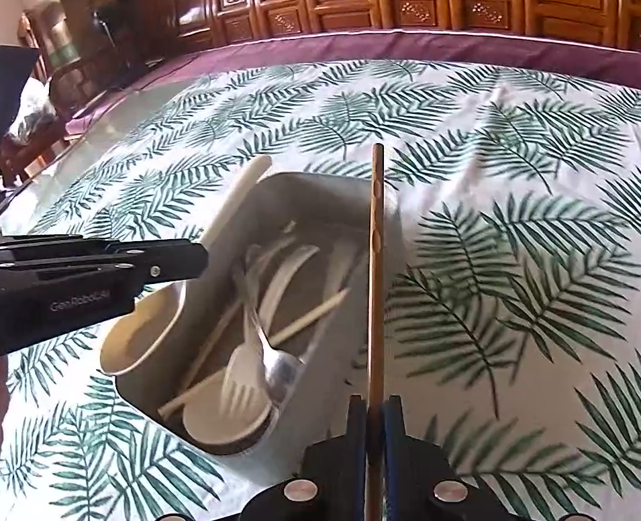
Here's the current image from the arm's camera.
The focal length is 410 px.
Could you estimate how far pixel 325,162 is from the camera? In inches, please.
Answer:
16.6 inches
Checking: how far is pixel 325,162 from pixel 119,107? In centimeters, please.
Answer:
71.8 centimeters
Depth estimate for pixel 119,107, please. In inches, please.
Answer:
34.1 inches
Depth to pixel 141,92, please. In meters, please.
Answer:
0.896 meters
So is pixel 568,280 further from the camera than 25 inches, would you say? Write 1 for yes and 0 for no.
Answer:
0
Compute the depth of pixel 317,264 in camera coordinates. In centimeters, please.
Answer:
30.8 centimeters
